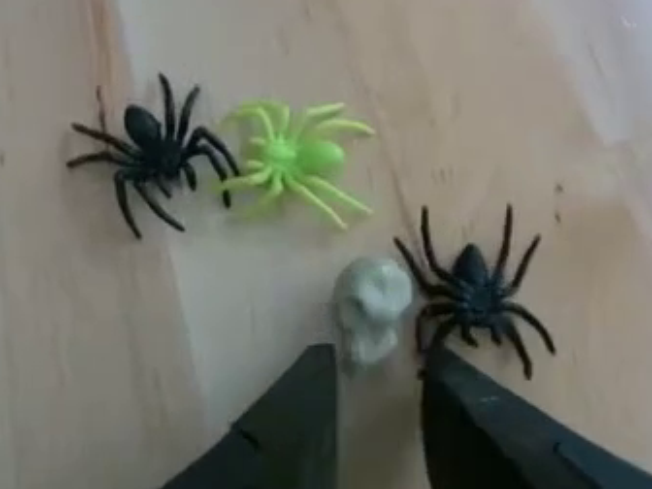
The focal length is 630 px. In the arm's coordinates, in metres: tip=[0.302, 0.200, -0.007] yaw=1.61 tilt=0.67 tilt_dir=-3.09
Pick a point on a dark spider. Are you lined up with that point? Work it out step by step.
Dark spider: at (472, 295)
Going straight down, the gripper lands at: (393, 389)
Offset right in the image ≈ 0.015 m
Offset up in the image ≈ 0.016 m
Image right, in the arm's axes = (cos(yaw), sin(yaw)) = (cos(1.61), sin(1.61)) = (-0.039, 0.999)
Image up, in the arm's axes = (-sin(yaw), cos(yaw)) = (-0.999, -0.039)
Move = offset right * image right + offset up * image up = 0.015 * (-0.039, 0.999) + 0.016 * (-0.999, -0.039) = (-0.017, 0.014) m
Goal = tip + move = (0.302, 0.200) + (-0.017, 0.014) = (0.285, 0.214) m
Length of the move = sqrt((-0.017)^2 + 0.014^2) = 0.022 m
Lined up (within 0.02 m)? 0.022 >= 0.02, so no
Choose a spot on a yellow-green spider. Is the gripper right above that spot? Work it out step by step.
Yellow-green spider: at (290, 154)
Going straight down, the gripper lands at: (393, 389)
Offset right in the image ≈ -0.019 m
Offset up in the image ≈ 0.044 m
Image right, in the arm's axes = (cos(yaw), sin(yaw)) = (cos(1.61), sin(1.61)) = (-0.039, 0.999)
Image up, in the arm's axes = (-sin(yaw), cos(yaw)) = (-0.999, -0.039)
Move = offset right * image right + offset up * image up = -0.019 * (-0.039, 0.999) + 0.044 * (-0.999, -0.039) = (-0.043, -0.021) m
Goal = tip + move = (0.302, 0.200) + (-0.043, -0.021) = (0.259, 0.179) m
Length of the move = sqrt((-0.043)^2 + (-0.021)^2) = 0.048 m
Lined up (within 0.02 m)? 0.048 >= 0.02, so no
